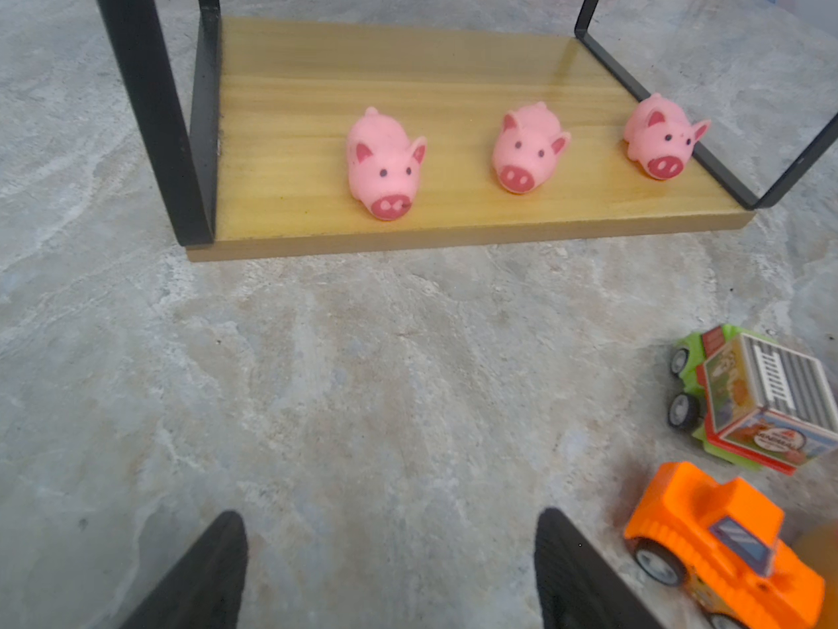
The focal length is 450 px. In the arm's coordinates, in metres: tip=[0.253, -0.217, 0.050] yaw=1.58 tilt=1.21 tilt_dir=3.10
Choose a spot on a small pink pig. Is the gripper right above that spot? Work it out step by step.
Small pink pig: pixel (385, 161)
Where the gripper would land: (369, 579)
Offset right in the image ≈ -0.001 m
Offset up in the image ≈ 0.130 m
Image right, in the arm's axes = (cos(yaw), sin(yaw)) = (cos(1.58), sin(1.58)) = (-0.009, 1.000)
Image up, in the arm's axes = (-sin(yaw), cos(yaw)) = (-1.000, -0.009)
Move = offset right · image right + offset up · image up = -0.001 · (-0.009, 1.000) + 0.130 · (-1.000, -0.009) = (-0.130, -0.002) m
New position = tip + move = (0.253, -0.217) + (-0.130, -0.002) = (0.123, -0.219) m
Distance to move = √((-0.130)² + (-0.002)²) = 0.130 m
Lined up (within 0.02 m)? 0.130 ≥ 0.02, so no
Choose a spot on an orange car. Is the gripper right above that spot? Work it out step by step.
Orange car: pixel (703, 530)
Where the gripper would land: (369, 579)
Offset right in the image ≈ 0.089 m
Offset up in the image ≈ 0.007 m
Image right, in the arm's axes = (cos(yaw), sin(yaw)) = (cos(1.58), sin(1.58)) = (-0.009, 1.000)
Image up, in the arm's axes = (-sin(yaw), cos(yaw)) = (-1.000, -0.009)
Move = offset right · image right + offset up · image up = 0.089 · (-0.009, 1.000) + 0.007 · (-1.000, -0.009) = (-0.008, 0.089) m
New position = tip + move = (0.253, -0.217) + (-0.008, 0.089) = (0.245, -0.128) m
Distance to move = √((-0.008)² + 0.089²) = 0.089 m
Lined up (within 0.02 m)? 0.089 ≥ 0.02, so no
